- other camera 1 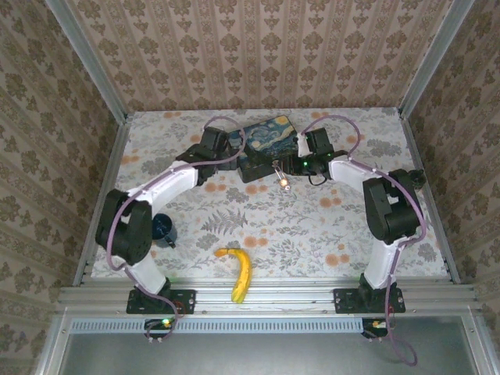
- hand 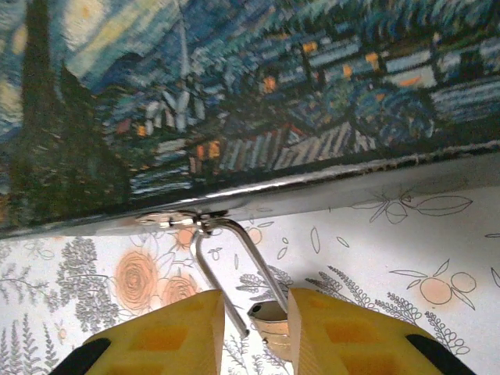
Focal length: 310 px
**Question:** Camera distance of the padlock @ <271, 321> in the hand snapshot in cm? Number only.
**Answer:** 13.8

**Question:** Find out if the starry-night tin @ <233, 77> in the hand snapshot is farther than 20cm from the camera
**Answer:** Nope.

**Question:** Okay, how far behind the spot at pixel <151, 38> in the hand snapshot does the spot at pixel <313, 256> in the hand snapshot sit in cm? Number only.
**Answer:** 5.0

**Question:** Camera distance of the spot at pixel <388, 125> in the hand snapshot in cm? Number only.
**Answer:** 6.5

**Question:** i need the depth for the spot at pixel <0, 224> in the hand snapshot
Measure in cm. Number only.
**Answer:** 13.8

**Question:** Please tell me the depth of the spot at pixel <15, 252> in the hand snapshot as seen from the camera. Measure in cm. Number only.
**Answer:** 28.9

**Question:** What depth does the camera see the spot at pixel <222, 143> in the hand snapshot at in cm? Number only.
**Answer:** 8.6

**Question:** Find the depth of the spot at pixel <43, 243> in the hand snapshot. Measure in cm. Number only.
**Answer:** 26.9

